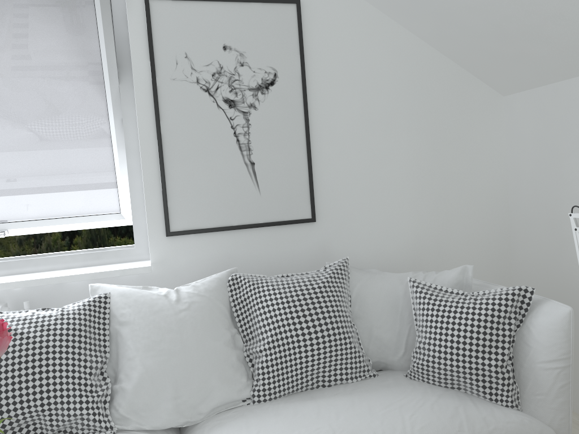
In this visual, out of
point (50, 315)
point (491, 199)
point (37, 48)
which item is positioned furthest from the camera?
point (491, 199)

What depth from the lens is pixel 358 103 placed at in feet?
8.27

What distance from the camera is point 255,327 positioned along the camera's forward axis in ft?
6.31

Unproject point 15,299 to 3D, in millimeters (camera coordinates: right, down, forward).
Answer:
(-1159, 348, 2122)

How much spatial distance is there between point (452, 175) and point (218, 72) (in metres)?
1.34

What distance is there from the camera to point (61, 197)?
2577 mm

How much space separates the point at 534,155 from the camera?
2.59 m

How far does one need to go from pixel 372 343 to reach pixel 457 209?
41.2 inches

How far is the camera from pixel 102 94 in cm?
236

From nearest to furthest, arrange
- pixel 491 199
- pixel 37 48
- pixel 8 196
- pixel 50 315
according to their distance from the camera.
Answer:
pixel 50 315 → pixel 37 48 → pixel 8 196 → pixel 491 199

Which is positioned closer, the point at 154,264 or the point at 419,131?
the point at 154,264

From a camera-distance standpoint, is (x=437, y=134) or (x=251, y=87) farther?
(x=437, y=134)

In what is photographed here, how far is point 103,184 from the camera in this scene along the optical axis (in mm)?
2605

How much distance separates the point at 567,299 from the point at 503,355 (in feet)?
3.23

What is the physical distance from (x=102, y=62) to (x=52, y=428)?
153 cm

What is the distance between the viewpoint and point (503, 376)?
1706 millimetres

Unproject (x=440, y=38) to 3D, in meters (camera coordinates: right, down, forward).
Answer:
(0.76, -0.90, 2.51)

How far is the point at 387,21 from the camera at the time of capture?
8.35 ft

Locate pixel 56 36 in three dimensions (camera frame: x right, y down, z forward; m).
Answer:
(-1.01, -0.78, 2.17)

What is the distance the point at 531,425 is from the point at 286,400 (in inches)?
32.0

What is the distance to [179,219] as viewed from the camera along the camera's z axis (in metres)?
2.29

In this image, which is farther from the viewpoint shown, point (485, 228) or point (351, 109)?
point (485, 228)

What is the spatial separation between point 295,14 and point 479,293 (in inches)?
60.0
